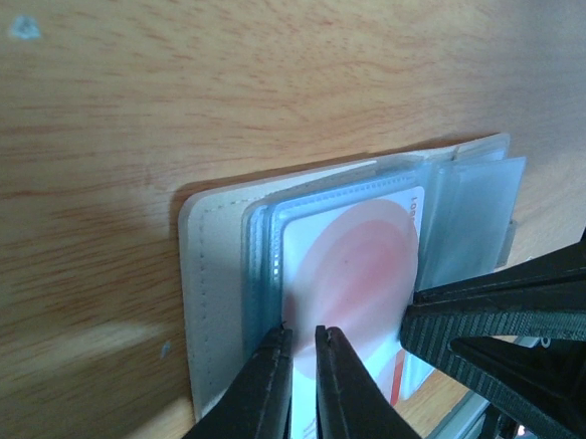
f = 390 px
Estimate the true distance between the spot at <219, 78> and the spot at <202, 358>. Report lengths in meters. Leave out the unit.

0.058

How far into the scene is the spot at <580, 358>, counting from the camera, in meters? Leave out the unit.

0.129

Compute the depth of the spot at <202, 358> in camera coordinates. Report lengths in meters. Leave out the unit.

0.086

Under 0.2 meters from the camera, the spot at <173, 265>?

yes

